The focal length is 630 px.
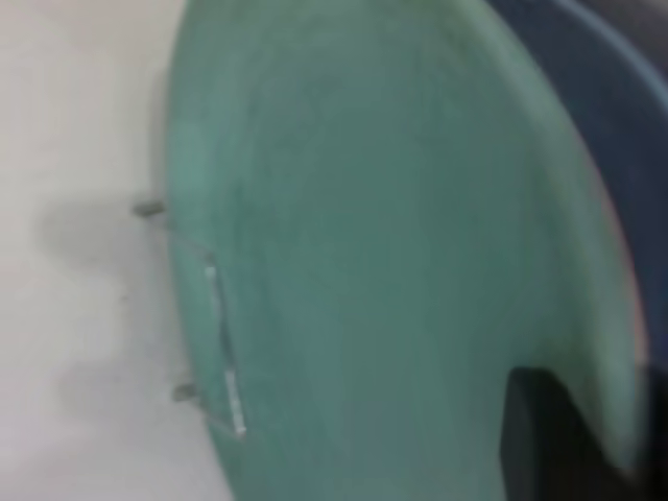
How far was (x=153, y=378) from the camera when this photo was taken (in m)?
0.300

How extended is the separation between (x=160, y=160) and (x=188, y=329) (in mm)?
80

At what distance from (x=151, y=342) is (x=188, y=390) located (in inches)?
1.18

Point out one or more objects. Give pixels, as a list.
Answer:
- rack wire [235,399]

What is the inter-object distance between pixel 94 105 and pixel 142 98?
21 mm

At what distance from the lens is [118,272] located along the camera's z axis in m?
0.291

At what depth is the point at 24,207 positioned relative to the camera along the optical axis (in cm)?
27.4

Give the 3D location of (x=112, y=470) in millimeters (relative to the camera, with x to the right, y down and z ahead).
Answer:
(-99, 98, 294)

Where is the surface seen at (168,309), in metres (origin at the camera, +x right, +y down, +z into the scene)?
(-0.076, 0.026, 0.301)

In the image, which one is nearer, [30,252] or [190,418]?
[30,252]

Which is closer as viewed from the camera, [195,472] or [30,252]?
[30,252]

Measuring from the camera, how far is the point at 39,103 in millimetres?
275

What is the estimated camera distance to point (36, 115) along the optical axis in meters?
0.274

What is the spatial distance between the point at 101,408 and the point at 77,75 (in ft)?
0.489

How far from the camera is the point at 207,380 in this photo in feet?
0.988

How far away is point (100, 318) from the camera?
289 millimetres

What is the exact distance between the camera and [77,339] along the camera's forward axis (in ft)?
0.935
